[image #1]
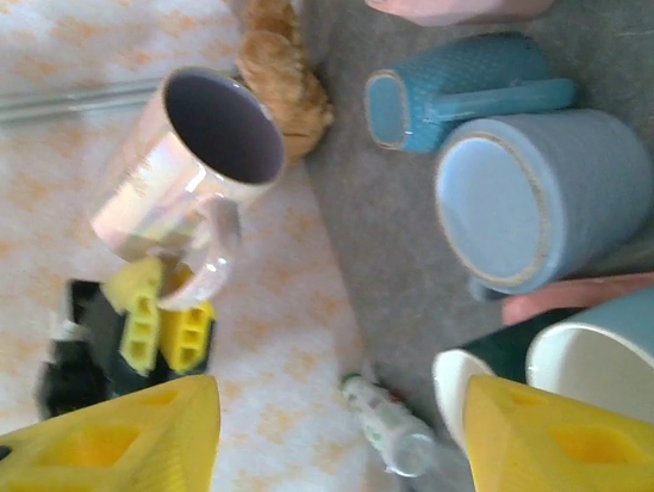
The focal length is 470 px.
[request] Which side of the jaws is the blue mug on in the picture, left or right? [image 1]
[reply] right
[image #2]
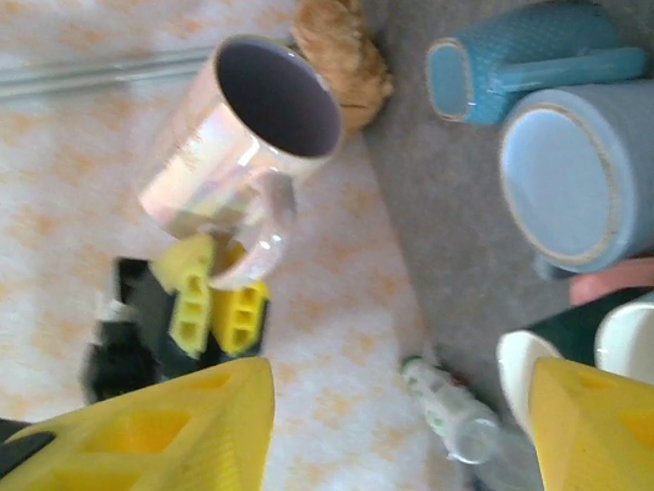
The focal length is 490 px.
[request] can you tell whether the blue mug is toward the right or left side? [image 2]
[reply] right
